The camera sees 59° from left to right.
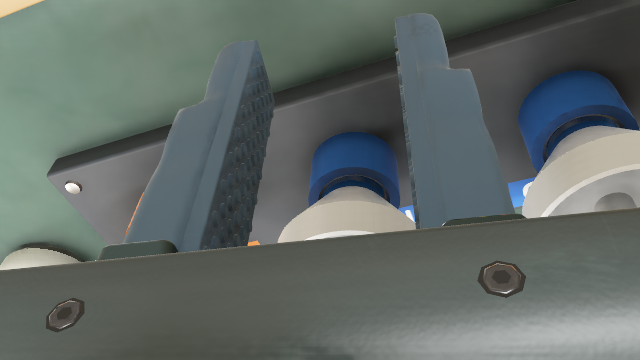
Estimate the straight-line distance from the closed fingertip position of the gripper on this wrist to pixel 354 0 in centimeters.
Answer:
7.6

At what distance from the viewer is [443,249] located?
64 millimetres

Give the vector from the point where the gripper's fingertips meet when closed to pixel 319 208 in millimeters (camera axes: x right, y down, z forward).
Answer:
(-3, 41, 45)

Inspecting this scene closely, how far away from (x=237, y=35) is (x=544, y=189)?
0.130 meters

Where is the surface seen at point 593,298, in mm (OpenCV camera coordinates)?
(27, 12, 56)

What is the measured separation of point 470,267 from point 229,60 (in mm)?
94

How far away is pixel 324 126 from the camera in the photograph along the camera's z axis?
9.34 inches

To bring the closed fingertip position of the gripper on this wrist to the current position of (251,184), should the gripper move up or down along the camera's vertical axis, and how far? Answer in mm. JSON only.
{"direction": "down", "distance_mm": 32}

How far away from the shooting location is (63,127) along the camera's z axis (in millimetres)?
262

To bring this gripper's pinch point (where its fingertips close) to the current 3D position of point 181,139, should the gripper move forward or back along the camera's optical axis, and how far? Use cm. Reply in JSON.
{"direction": "back", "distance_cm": 3.4}

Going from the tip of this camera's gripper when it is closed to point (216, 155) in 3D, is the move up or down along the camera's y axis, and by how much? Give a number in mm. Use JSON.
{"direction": "down", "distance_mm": 27}

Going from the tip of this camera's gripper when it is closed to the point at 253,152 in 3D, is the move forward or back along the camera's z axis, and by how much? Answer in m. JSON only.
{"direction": "back", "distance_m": 0.020}

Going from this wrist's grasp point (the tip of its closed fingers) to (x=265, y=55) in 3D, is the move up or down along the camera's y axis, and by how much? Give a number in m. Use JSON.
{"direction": "up", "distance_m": 0.020}

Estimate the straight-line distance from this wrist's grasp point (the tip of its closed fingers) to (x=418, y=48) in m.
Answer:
0.031

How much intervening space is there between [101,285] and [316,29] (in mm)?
172

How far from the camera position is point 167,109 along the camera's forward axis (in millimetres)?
253

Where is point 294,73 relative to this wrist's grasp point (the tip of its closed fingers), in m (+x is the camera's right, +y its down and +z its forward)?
(-0.014, -0.013, 0.088)

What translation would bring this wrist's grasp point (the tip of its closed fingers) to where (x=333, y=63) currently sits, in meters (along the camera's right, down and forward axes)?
(0.003, -0.017, 0.084)

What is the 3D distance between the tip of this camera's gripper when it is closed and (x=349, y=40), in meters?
0.081

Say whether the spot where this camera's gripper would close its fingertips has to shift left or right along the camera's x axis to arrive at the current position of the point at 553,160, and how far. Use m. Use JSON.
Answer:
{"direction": "right", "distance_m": 0.071}
